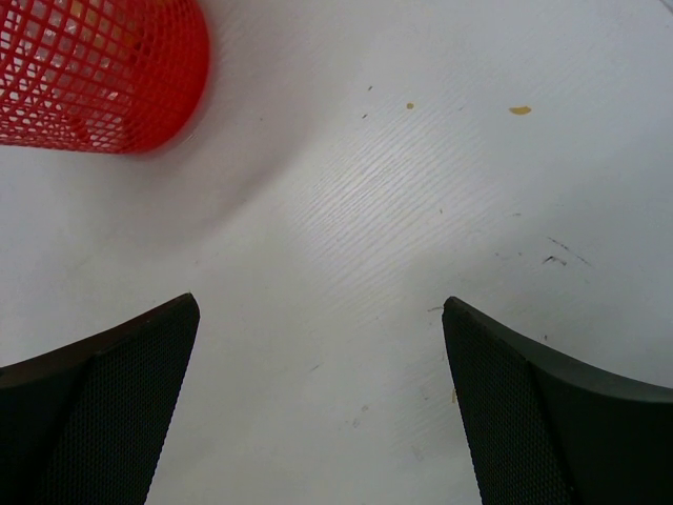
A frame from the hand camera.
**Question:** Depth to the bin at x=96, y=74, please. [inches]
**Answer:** 10.8 in

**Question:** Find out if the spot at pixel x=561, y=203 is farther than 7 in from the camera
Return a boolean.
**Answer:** True

